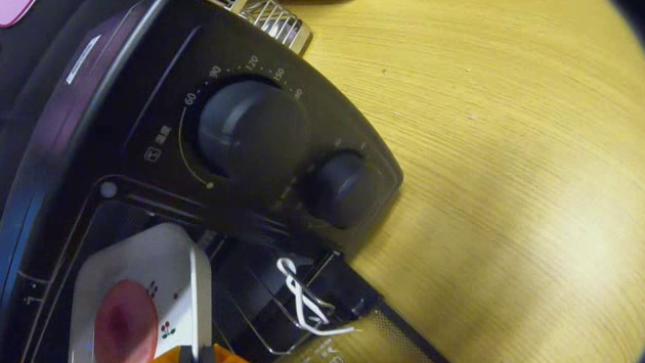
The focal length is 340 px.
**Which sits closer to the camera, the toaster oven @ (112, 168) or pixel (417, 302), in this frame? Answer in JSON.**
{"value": "toaster oven @ (112, 168)"}

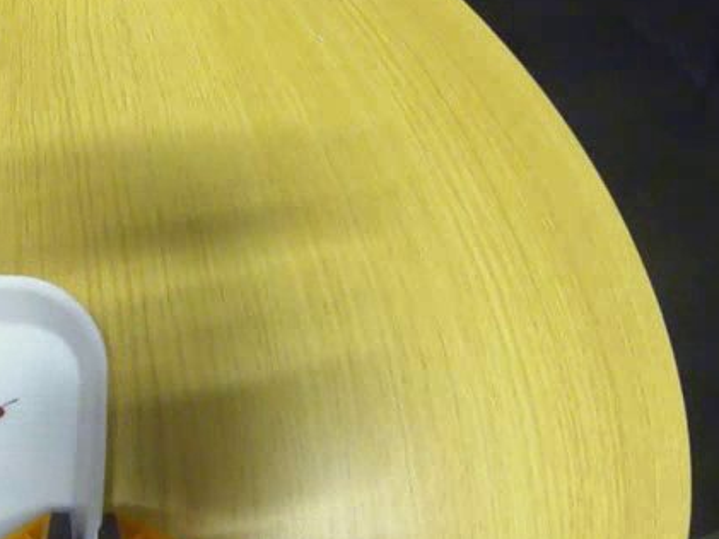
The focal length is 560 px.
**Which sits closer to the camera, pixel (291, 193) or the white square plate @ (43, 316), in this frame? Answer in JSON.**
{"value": "white square plate @ (43, 316)"}

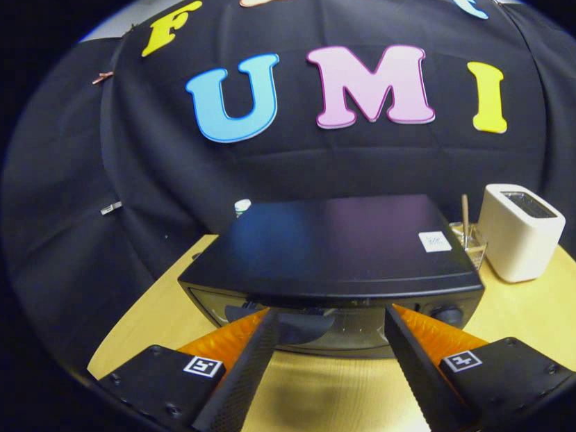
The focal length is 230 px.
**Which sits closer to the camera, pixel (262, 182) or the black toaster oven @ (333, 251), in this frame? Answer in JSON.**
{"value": "black toaster oven @ (333, 251)"}

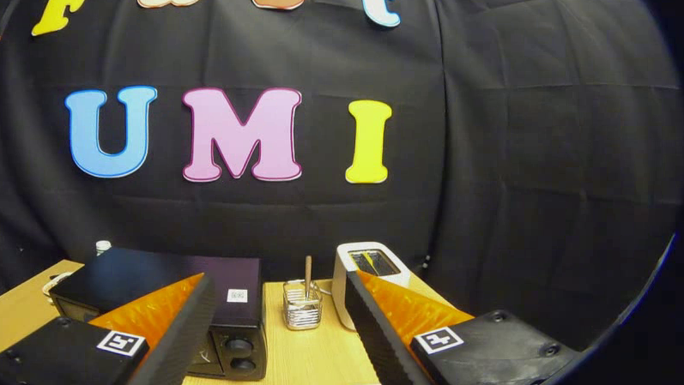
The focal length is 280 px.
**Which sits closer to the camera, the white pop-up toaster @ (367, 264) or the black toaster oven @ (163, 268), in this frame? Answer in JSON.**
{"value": "black toaster oven"}

